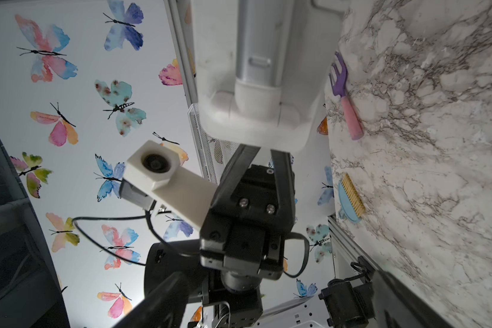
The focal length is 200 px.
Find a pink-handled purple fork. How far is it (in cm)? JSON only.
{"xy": [337, 86], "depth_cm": 49.7}
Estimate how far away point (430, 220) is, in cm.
31.3
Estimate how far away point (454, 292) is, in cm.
29.2
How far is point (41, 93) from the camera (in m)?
0.545
